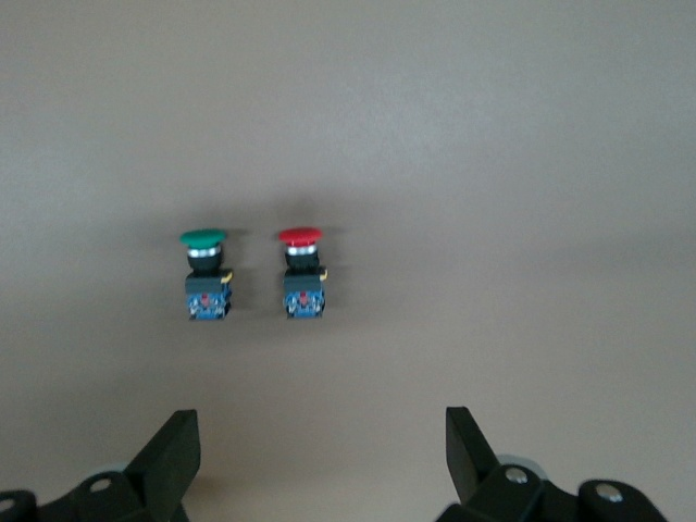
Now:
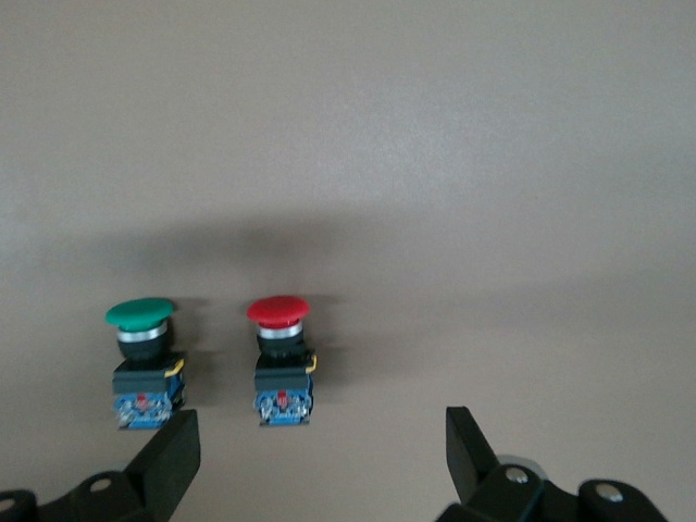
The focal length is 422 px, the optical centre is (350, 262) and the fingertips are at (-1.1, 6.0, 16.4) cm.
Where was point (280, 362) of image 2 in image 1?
[301, 271]
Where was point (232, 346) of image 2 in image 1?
[266, 264]
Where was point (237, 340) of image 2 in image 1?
[270, 260]
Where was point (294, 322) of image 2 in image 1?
[311, 243]
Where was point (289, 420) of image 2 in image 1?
[308, 314]
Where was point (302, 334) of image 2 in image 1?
[317, 253]
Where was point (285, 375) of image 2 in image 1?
[305, 281]
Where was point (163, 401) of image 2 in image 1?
[220, 300]
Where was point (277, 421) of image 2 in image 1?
[299, 315]
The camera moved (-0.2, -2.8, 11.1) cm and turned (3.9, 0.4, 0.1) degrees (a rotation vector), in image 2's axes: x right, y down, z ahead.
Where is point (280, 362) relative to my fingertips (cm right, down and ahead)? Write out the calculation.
Match in image 1: (301, 271)
Lens distortion: small
Without the rotation = (301, 271) rotated by (-3.9, -0.4, -0.1) degrees = (298, 300)
Parallax in y = 300 − 362 = -62 px
Pixels from centre = 300 − 262 = 38 px
Depth = (focal length × move down − pixels from centre × move ahead) ÷ parallax = (422 × (-2.8) − 38 × 11.1) ÷ (-62) = (-1181.6 − 421.8) ÷ (-62) = -1603.4 ÷ (-62) = 25.9 cm
Right of the camera = (x − centre x) × depth ÷ focal length = (280 − 350) × 25.9 ÷ 422 = -4.3 cm
Down from the camera = (y − centre y) × depth ÷ focal length = (362 − 262) × 25.9 ÷ 422 = 6.1 cm
Offset = (right, down, depth) − fingertips = (-4.3, 6.1, 25.9) − (-1.1, 6.0, 16.4) = (-3.2, 0.1, 9.5) cm
Between the fingers? no
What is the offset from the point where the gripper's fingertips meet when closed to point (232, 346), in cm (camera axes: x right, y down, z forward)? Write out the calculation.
Match in image 1: (266, 264)
Lens distortion: small
Without the rotation = (266, 264) rotated by (-3.9, -0.4, -0.1) degrees = (263, 293)
Parallax in y = 293 − 346 = -53 px
Pixels from centre = 293 − 262 = 31 px
Depth = (focal length × move down − pixels from centre × move ahead) ÷ parallax = (422 × (-2.8) − 31 × 11.1) ÷ (-53) = (-1181.6 − 344.1) ÷ (-53) = -1525.7 ÷ (-53) = 28.8 cm
Right of the camera = (x − centre x) × depth ÷ focal length = (232 − 350) × 28.8 ÷ 422 = -8.1 cm
Down from the camera = (y − centre y) × depth ÷ focal length = (346 − 262) × 28.8 ÷ 422 = 5.7 cm
Offset = (right, down, depth) − fingertips = (-8.1, 5.7, 28.8) − (-1.1, 6.0, 16.4) = (-7.0, -0.3, 12.4) cm
Between the fingers? no
